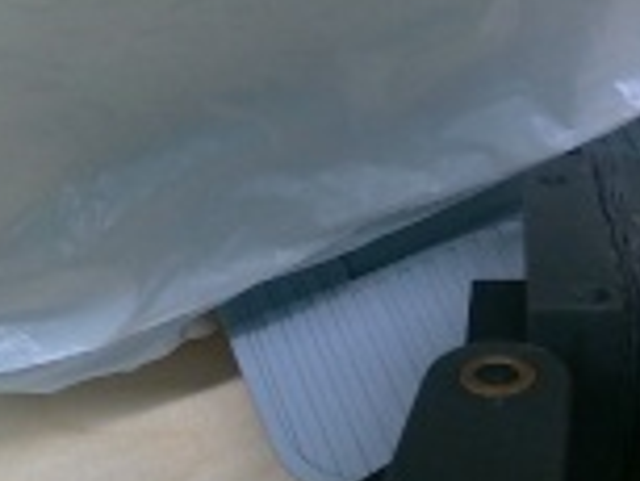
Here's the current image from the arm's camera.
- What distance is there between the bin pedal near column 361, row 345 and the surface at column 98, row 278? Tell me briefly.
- That's roughly 0.029m.
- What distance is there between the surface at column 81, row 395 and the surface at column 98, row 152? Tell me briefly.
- That's roughly 0.062m.
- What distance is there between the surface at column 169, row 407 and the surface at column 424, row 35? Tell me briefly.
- That's roughly 0.072m.
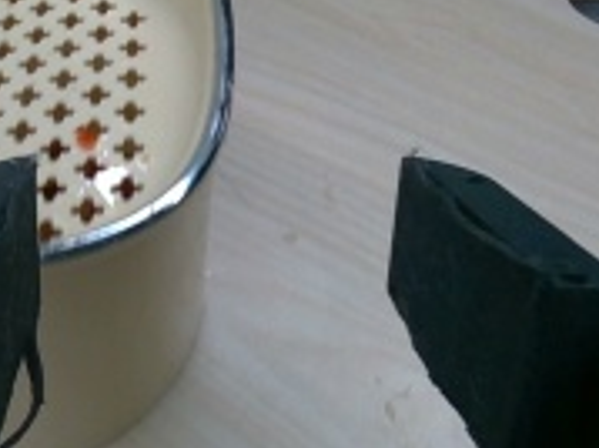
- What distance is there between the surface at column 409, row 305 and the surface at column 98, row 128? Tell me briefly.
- That's roughly 0.107m.
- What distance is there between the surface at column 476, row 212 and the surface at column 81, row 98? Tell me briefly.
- That's roughly 0.126m.
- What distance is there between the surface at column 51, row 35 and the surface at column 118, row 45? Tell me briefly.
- That's roughly 0.020m.
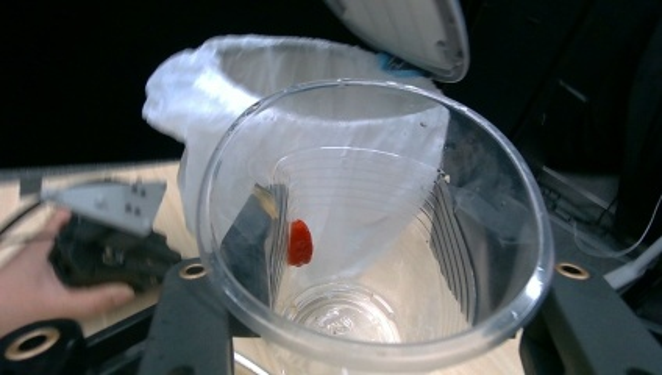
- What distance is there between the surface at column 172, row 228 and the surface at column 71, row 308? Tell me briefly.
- That's roughly 0.163m.
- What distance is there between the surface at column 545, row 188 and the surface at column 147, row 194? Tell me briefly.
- That's roughly 2.246m.
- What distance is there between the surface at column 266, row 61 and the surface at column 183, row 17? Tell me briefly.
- That's roughly 0.919m.
